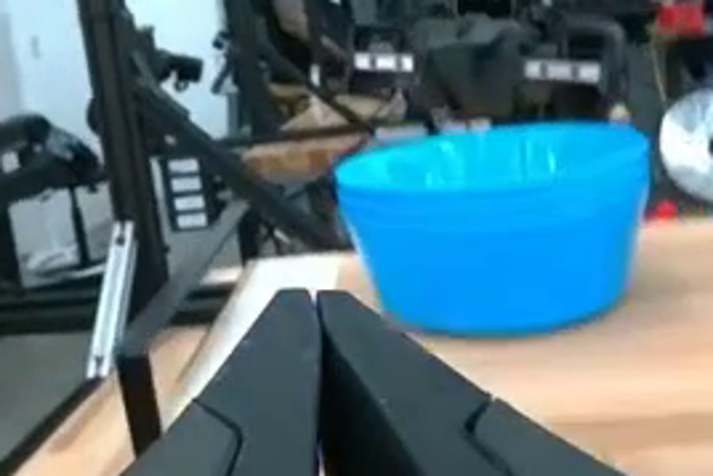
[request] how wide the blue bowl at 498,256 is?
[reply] About 10.3 centimetres, judging by the image.
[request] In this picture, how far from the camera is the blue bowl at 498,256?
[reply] Around 30.2 centimetres.
